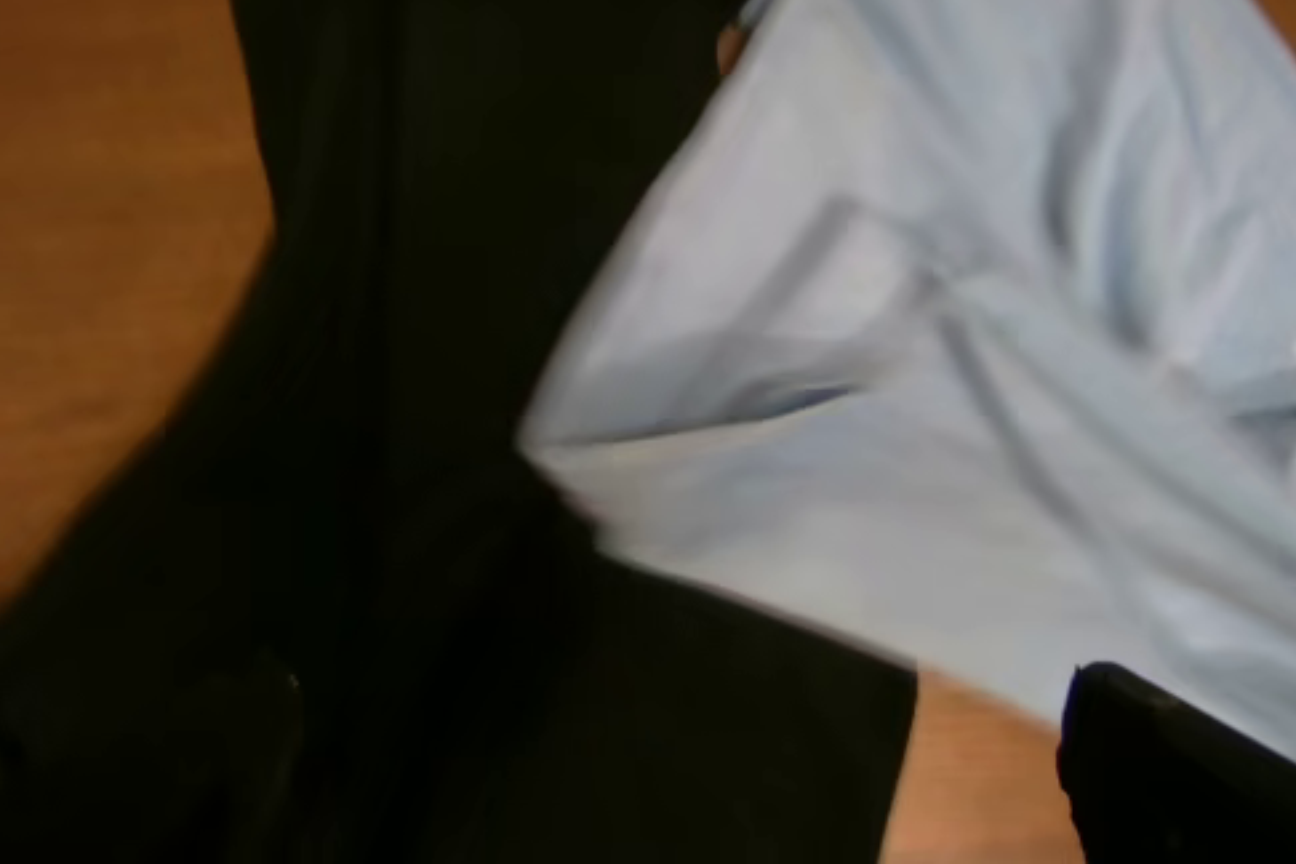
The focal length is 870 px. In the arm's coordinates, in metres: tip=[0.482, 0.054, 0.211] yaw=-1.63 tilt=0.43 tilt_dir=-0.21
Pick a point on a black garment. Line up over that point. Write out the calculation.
Black garment: pixel (332, 665)
Going straight down, the gripper lands at: (635, 462)
Error right in the picture ≈ -0.102 m
Error up in the picture ≈ -0.068 m
Picture right, in the arm's axes = (cos(yaw), sin(yaw)) = (cos(-1.63), sin(-1.63)) = (-0.059, -0.998)
Picture up, in the arm's axes = (-sin(yaw), cos(yaw)) = (0.998, -0.059)
Move = error right × picture right + error up × picture up = -0.102 × (-0.059, -0.998) + (-0.068) × (0.998, -0.059) = (-0.062, 0.106) m
Goal = tip + move = (0.482, 0.054) + (-0.062, 0.106) = (0.420, 0.160) m
Distance to move = √((-0.062)² + 0.106²) = 0.123 m
Lined up before moving (within 0.02 m)? 0.123 ≥ 0.02, so no
